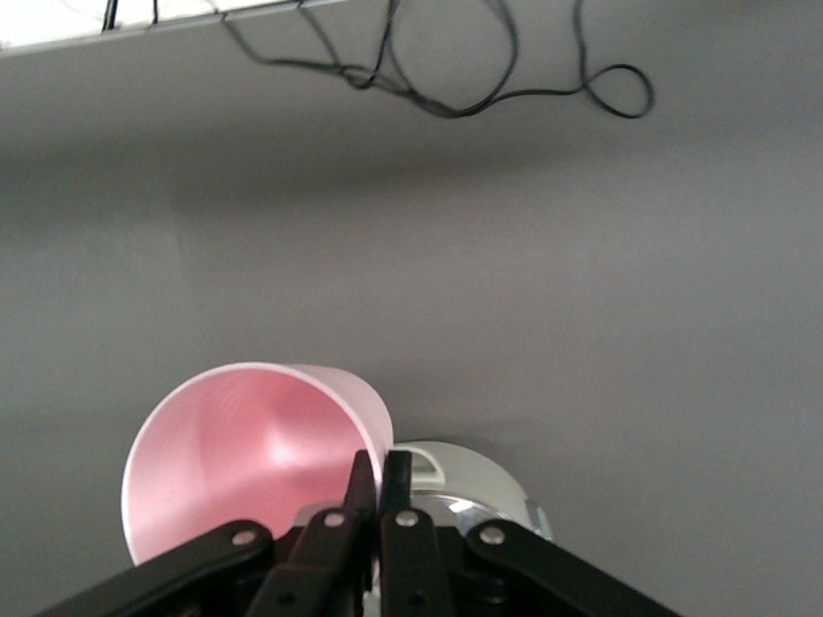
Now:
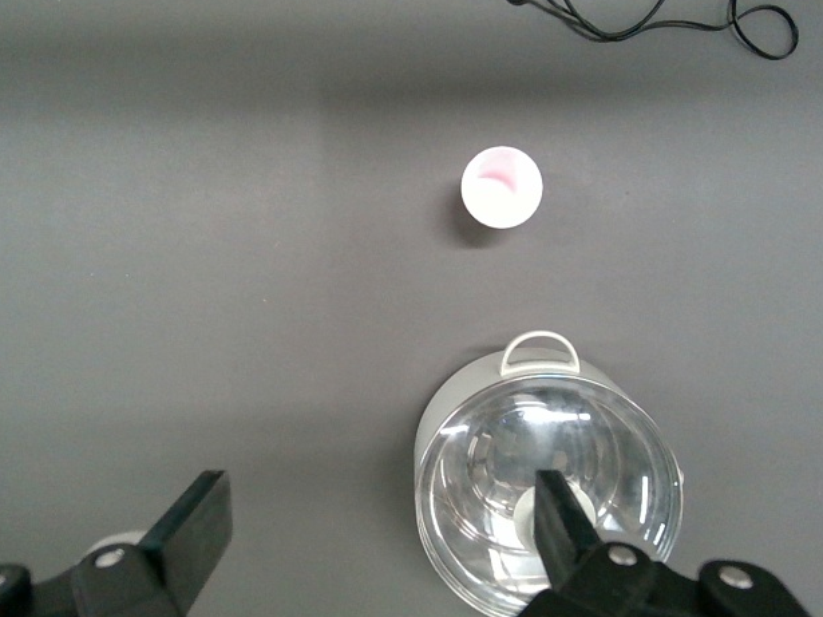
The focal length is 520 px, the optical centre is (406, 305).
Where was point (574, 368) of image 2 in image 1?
[440, 480]
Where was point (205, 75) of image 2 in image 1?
[56, 196]
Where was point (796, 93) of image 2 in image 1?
[659, 149]
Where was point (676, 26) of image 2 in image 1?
[528, 94]
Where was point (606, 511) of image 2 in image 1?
hidden
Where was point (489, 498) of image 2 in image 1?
hidden
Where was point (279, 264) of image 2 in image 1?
[157, 378]
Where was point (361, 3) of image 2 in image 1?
[204, 106]
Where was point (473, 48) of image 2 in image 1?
[323, 139]
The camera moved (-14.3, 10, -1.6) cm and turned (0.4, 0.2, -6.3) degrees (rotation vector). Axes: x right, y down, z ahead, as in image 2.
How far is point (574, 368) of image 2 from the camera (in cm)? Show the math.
Match in image 1: (440, 480)
Lens distortion: small
With the camera's turn undone = (440, 480) rotated by (-0.4, -0.2, 6.3) degrees = (419, 487)
Parallax in x = 419 - 574 = -155 px
Pixels from centre = 419 - 406 = 13 px
Depth = (focal length * move right - pixels from centre * move ahead) / parallax = (520 * (-14.3) - 13 * (-1.6)) / (-155) = (-7436 - (-20.8)) / (-155) = -7415.2 / (-155) = 47.8 cm
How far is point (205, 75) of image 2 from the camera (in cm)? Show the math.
Match in image 1: (56, 196)
Lens distortion: small
With the camera's turn undone = (56, 196) rotated by (-0.4, -0.2, 6.3) degrees = (68, 162)
Parallax in x = 68 - 205 = -137 px
Pixels from centre = 68 - 406 = -338 px
Depth = (focal length * move right - pixels from centre * move ahead) / parallax = (520 * (-14.3) - (-338) * (-1.6)) / (-137) = (-7436 - 540.8) / (-137) = -7976.8 / (-137) = 58.2 cm
